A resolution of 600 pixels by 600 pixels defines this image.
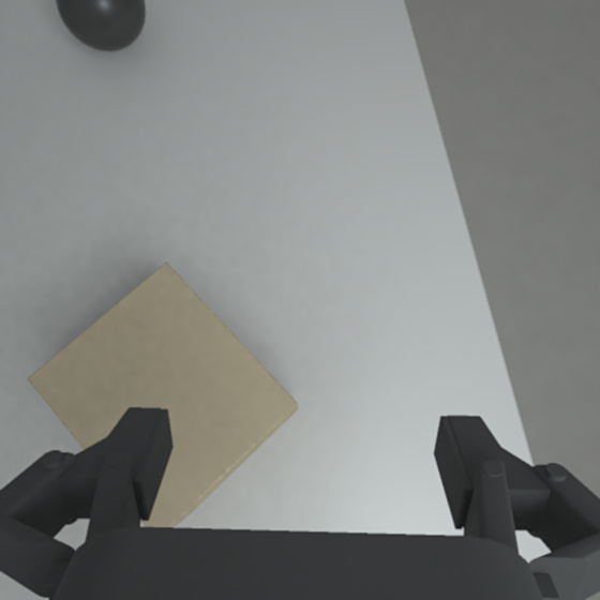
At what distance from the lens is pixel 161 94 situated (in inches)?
16.49

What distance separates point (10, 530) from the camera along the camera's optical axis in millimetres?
105

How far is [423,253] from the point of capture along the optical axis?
15.12 inches

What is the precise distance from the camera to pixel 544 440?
1.159 metres

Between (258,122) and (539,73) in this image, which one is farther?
(539,73)

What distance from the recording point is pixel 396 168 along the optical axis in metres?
0.402

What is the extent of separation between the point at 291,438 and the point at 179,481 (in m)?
0.096

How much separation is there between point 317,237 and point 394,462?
17.2 centimetres

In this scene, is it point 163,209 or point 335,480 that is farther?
point 163,209

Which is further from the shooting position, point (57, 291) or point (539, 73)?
point (539, 73)

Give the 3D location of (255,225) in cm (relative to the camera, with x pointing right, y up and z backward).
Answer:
(-3.4, 5.7, -38.9)

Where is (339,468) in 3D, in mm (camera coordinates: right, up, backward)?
(27, -114, -344)

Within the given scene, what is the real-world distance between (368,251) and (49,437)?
262 mm

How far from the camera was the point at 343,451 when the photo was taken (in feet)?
1.137

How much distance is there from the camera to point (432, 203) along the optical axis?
39.5 centimetres

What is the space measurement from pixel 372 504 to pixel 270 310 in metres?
0.150

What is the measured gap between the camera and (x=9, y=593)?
32.3cm
